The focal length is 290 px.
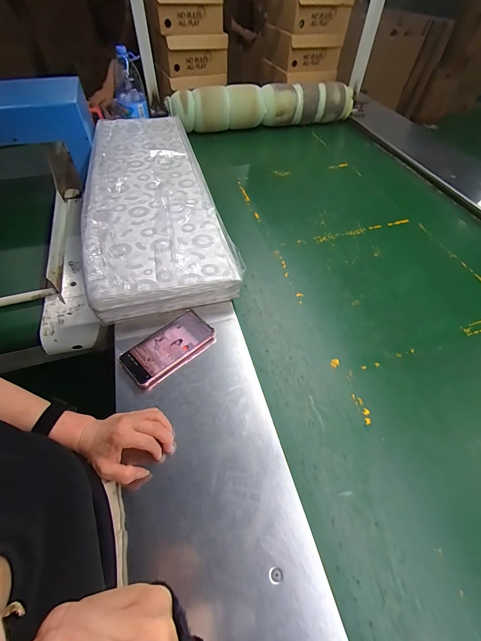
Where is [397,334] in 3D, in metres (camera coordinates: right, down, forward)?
(0.325, 0.030, 0.610)

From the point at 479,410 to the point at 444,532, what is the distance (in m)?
0.23

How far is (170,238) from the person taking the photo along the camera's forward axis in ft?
2.12

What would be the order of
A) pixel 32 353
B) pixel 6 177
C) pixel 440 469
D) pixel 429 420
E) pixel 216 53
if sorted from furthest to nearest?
pixel 216 53, pixel 32 353, pixel 6 177, pixel 429 420, pixel 440 469

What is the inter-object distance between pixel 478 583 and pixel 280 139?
4.606 ft

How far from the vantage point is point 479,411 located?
0.52m

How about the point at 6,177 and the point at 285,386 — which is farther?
the point at 6,177

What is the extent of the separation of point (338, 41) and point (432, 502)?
1.72m

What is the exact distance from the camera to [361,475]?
0.45m

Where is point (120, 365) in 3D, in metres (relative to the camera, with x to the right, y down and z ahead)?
(-0.208, 0.078, 0.509)

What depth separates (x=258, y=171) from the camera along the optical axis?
1056 millimetres

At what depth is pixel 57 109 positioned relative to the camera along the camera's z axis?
31.38 inches

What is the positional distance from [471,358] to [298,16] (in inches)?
60.39

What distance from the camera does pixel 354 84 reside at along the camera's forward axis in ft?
4.32

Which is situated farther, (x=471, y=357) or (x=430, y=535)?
(x=471, y=357)

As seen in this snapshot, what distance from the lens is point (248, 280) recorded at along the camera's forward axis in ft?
2.35

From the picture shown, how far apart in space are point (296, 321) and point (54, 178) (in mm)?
1007

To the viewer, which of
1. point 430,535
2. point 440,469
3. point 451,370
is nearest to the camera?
point 430,535

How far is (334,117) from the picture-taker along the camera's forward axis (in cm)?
133.5

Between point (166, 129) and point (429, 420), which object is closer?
point (429, 420)

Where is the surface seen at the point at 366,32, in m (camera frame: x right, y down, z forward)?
(0.535, -1.222, 1.247)

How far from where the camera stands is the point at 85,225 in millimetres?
659

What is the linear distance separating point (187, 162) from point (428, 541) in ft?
3.28
